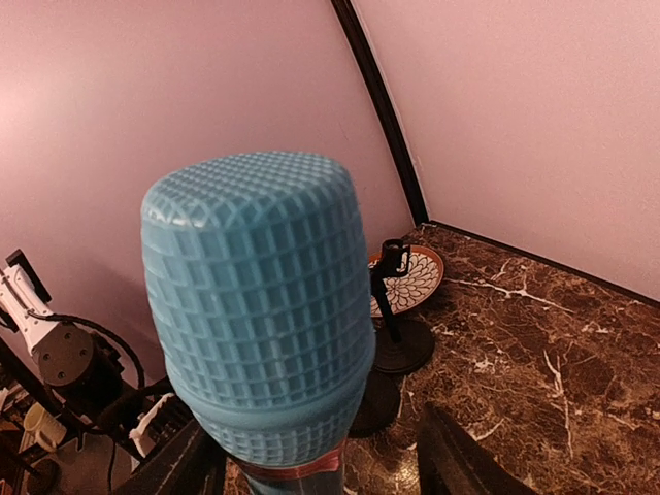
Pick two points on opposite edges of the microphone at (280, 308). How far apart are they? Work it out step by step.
Physical size ≈ 3.8 cm
Edge pixels: (155, 327), (369, 296)
Size in pixels = √((369 - 155)² + (327 - 296)²) = 216 px
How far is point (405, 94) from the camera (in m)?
0.703
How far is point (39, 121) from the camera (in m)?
0.477
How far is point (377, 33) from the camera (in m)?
0.655
